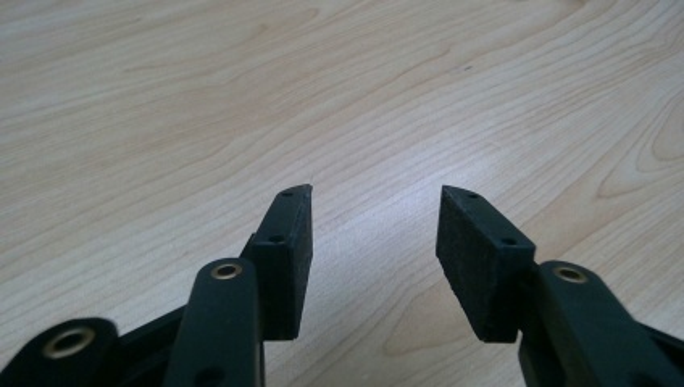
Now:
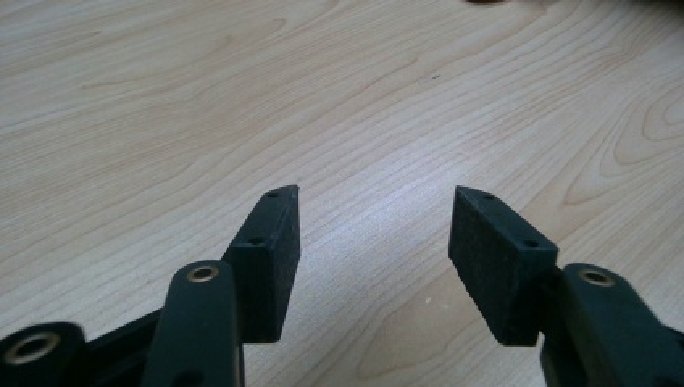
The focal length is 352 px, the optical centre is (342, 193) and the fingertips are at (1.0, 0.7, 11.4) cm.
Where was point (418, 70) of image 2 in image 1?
[450, 60]
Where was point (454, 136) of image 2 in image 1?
[485, 127]
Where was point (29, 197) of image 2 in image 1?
[77, 170]
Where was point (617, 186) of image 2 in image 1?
[654, 181]
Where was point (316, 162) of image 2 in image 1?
[347, 146]
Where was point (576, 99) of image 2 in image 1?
[613, 93]
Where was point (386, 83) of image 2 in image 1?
[418, 72]
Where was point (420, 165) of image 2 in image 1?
[450, 153]
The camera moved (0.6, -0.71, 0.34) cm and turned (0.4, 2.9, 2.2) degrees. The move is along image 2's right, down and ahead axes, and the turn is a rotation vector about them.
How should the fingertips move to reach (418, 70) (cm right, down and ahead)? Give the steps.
Same point in image 1: (450, 60)
Lens distortion: small
Without the rotation = (450, 60) rotated by (-0.4, -2.9, -2.2) degrees = (426, 61)
Shift in y = 61 - 70 = -9 px, too small to triangulate
Depth by eye ~ 22.9 cm
Right of the camera = (x - centre x) * depth / focal length = (418 - 342) * 22.9 / 352 = 4.9 cm
Down from the camera = (y - centre y) * depth / focal length = (70 - 193) * 22.9 / 352 = -8.0 cm
Offset = (right, down, depth) - fingertips = (4.9, -8.0, 22.9) - (1.0, 0.7, 11.4) = (3.9, -8.7, 11.5) cm
Would the fingertips close on that exact spot? no
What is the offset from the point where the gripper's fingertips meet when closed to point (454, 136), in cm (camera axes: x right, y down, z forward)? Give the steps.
Same point in image 1: (485, 127)
Lens distortion: small, but the parallax is too slight for a reliable depth
Depth by eye ~ 19.6 cm
Right of the camera = (x - centre x) * depth / focal length = (454 - 342) * 19.6 / 352 = 6.2 cm
Down from the camera = (y - centre y) * depth / focal length = (136 - 193) * 19.6 / 352 = -3.2 cm
Offset = (right, down, depth) - fingertips = (6.2, -3.2, 19.6) - (1.0, 0.7, 11.4) = (5.2, -3.9, 8.2) cm
Would the fingertips close on that exact spot? no
